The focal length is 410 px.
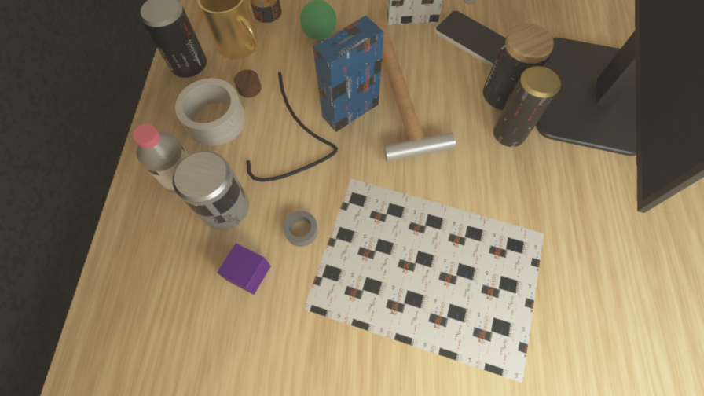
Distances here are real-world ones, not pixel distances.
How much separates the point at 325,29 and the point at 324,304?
468 mm

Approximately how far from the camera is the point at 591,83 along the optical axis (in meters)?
0.705

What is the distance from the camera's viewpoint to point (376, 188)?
25.13 inches

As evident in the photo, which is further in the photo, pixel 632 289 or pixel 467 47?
pixel 467 47

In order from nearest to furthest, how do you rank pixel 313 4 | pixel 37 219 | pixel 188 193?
pixel 188 193
pixel 37 219
pixel 313 4

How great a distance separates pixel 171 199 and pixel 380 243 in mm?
327

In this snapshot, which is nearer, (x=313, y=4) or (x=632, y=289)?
(x=632, y=289)

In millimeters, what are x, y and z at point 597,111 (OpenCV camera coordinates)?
(404, -142, 680)

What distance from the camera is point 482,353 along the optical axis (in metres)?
0.538

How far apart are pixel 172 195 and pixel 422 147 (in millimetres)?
393

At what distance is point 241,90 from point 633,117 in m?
0.649

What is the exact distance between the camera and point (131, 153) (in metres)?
0.671

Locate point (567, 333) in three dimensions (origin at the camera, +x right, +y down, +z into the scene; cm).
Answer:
(28.5, 17.9, 54.7)

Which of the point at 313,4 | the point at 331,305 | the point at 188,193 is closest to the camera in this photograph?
the point at 188,193

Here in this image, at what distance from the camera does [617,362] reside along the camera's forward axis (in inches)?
20.94

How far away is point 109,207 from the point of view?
2.073ft

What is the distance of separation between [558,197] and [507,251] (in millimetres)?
124

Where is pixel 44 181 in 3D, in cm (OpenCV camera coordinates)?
(-46.7, -2.6, 62.8)

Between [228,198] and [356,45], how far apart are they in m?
0.263

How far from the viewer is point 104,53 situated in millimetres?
752

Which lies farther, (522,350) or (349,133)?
(349,133)

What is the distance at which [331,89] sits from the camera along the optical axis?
586 millimetres

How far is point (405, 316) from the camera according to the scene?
55.9 centimetres
